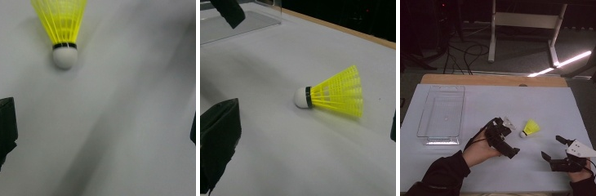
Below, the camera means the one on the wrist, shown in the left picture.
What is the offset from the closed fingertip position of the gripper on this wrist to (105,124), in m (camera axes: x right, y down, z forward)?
(0.005, 0.021, 0.075)

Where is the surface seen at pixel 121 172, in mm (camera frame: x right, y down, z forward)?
(23, 73, 175)

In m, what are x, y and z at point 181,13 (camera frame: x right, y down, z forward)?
(0.120, -0.121, 0.260)

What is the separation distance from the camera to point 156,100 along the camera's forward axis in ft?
0.684

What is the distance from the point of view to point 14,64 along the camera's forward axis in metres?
0.194

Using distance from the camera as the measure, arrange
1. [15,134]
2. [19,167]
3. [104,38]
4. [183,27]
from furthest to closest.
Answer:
[183,27] → [104,38] → [19,167] → [15,134]

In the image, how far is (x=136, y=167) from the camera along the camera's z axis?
0.589ft

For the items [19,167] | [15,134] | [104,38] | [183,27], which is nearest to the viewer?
[15,134]

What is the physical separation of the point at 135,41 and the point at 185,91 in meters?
0.087

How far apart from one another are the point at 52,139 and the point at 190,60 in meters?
0.197

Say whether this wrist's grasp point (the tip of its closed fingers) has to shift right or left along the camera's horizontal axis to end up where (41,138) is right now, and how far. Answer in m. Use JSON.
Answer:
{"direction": "left", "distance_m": 0.058}

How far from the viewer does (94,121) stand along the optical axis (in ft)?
0.616

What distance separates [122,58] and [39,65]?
9.9 centimetres

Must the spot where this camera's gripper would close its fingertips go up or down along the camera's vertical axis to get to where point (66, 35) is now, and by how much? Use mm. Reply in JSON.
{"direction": "up", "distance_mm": 73}

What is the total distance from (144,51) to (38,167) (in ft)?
0.600

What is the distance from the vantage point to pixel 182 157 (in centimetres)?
19.1

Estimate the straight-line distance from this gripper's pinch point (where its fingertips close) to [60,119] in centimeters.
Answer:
8.2

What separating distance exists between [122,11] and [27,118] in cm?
18.8

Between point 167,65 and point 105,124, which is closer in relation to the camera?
point 105,124

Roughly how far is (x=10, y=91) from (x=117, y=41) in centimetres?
14.2

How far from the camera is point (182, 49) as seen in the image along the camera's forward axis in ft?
0.784

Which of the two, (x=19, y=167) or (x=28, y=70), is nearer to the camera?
(x=19, y=167)

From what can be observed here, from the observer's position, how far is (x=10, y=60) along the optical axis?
0.195 metres

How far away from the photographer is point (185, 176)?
0.606 ft

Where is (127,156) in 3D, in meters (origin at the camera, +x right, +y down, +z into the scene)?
(0.030, 0.059, 0.182)

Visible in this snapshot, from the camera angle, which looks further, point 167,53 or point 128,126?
point 167,53

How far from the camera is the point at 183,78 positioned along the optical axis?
0.735 ft
